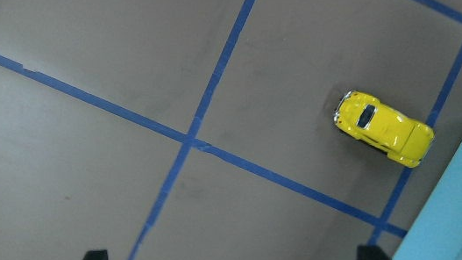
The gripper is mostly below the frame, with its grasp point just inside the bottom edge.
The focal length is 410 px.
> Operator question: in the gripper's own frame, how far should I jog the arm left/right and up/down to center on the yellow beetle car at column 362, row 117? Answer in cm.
right by 15.5, up by 2.6
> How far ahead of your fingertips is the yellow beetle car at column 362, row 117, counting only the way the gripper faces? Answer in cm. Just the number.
26.2
